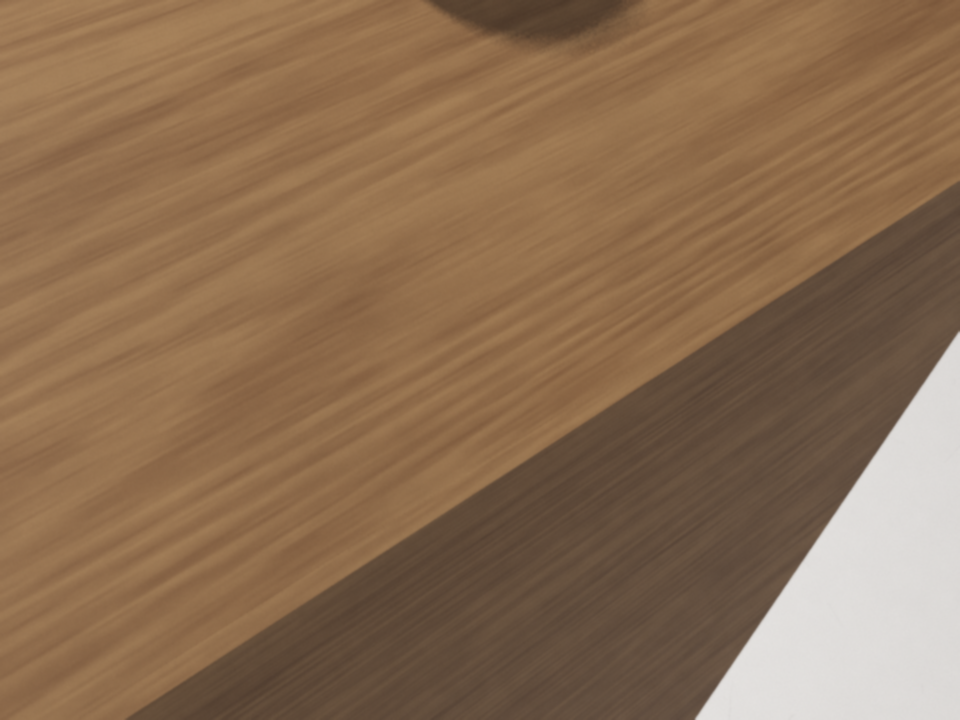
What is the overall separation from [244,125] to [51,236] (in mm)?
51

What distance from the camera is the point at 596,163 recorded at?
0.382m

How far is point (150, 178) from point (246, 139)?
0.93 inches

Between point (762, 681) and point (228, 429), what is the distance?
6.211 ft

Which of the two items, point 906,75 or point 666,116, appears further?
point 906,75

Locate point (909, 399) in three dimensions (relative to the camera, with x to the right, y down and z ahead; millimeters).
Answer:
(134, 12, 559)

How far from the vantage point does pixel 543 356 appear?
34.2 centimetres

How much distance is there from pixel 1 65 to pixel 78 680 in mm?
140

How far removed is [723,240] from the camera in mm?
376

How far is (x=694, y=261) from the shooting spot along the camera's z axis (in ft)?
1.212

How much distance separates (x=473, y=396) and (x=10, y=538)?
89 mm

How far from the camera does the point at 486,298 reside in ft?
1.141

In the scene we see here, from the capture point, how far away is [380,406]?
1.062ft

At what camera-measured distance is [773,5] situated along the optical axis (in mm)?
436

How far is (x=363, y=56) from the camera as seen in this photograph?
38.5cm

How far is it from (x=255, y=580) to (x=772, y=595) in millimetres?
373

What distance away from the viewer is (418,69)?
0.387 metres

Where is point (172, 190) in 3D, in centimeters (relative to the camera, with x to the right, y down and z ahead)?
(-6.0, -3.3, 34.6)

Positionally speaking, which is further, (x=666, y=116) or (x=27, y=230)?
(x=666, y=116)

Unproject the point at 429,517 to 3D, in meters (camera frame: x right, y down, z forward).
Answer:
(-0.009, 0.027, 0.310)

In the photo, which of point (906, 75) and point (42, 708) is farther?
point (906, 75)

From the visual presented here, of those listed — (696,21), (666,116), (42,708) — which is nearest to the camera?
(42,708)

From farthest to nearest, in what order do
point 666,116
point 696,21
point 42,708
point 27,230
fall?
point 696,21
point 666,116
point 27,230
point 42,708
